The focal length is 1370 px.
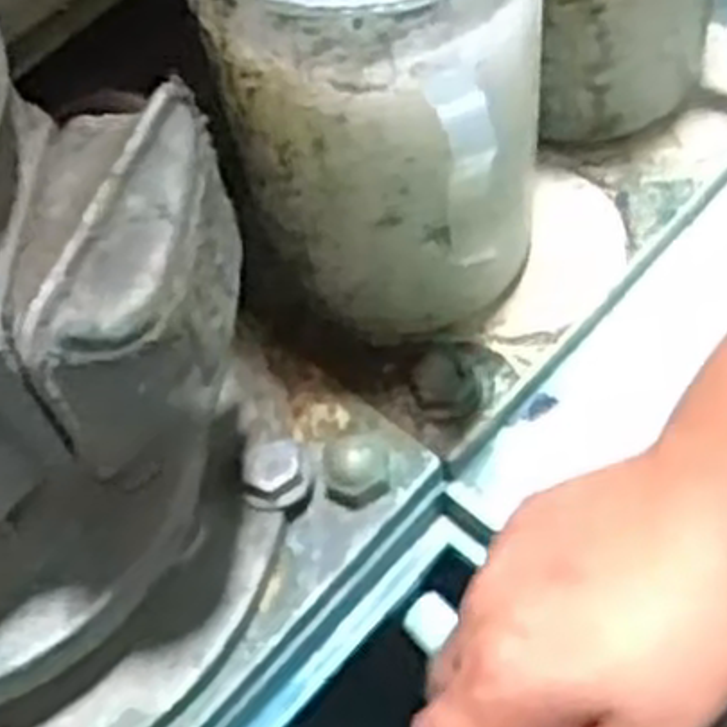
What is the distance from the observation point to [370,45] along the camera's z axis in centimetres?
41.7

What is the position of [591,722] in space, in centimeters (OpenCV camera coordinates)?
(6.7, 10.4, 40.5)

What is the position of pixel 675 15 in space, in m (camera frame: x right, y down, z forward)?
(0.129, -0.144, 0.553)

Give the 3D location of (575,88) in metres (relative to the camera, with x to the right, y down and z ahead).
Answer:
(0.091, -0.118, 0.580)

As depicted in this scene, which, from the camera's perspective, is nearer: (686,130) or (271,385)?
(271,385)

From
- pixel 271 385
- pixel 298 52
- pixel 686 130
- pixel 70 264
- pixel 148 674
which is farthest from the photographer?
pixel 686 130

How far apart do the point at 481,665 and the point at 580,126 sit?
277 mm

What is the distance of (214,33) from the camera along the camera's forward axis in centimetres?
44.7

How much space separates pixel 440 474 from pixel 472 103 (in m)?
0.180

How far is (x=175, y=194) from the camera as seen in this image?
392 mm

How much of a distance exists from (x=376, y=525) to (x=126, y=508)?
0.099 metres

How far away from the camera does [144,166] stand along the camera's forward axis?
39.6cm

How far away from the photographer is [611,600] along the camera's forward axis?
398mm

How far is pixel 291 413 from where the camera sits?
1.856ft

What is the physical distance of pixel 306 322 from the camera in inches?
23.42

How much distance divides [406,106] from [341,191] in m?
0.050

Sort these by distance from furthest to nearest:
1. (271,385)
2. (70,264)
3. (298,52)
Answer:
(271,385)
(298,52)
(70,264)

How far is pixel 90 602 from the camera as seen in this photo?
0.474m

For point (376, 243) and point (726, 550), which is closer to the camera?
point (726, 550)

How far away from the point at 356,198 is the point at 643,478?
147 mm

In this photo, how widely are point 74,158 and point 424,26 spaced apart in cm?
11.2

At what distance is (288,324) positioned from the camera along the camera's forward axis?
59.8cm

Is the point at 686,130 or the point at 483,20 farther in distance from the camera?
the point at 686,130
